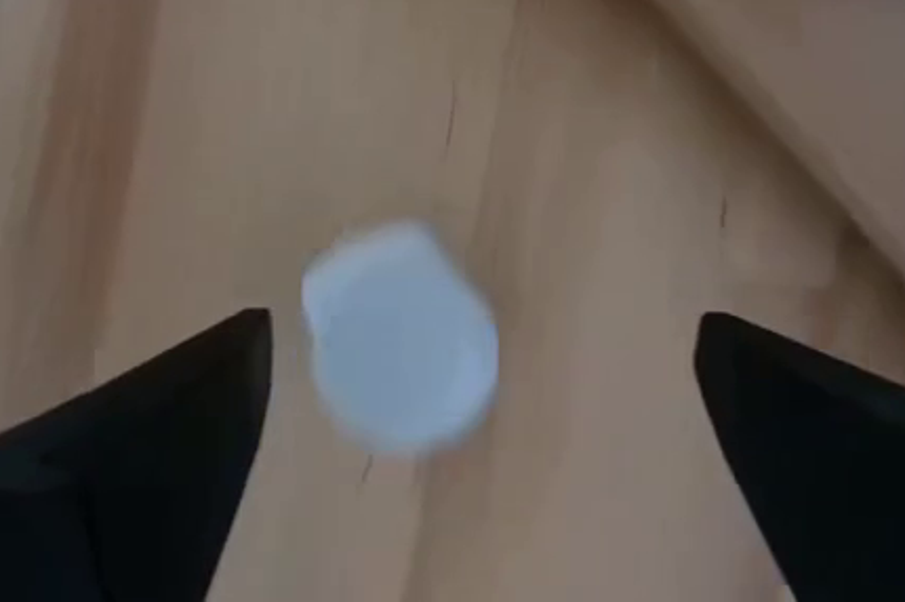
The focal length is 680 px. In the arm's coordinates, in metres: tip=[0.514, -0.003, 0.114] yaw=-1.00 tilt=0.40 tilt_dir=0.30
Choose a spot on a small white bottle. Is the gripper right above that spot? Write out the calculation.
Small white bottle: at (398, 346)
Going straight down, the gripper lands at: (465, 325)
Error right in the image ≈ -0.014 m
Error up in the image ≈ -0.004 m
Image right, in the arm's axes = (cos(yaw), sin(yaw)) = (cos(-1.00), sin(-1.00)) = (0.540, -0.841)
Image up, in the arm's axes = (-sin(yaw), cos(yaw)) = (0.841, 0.540)
Move = error right × image right + error up × image up = -0.014 × (0.540, -0.841) + (-0.004) × (0.841, 0.540) = (-0.011, 0.010) m
Target = tip + move = (0.514, -0.003) + (-0.011, 0.010) = (0.503, 0.007) m
Length of the move = √((-0.011)² + 0.010²) = 0.015 m
Lined up (within 0.02 m)? 0.015 < 0.02, so yes
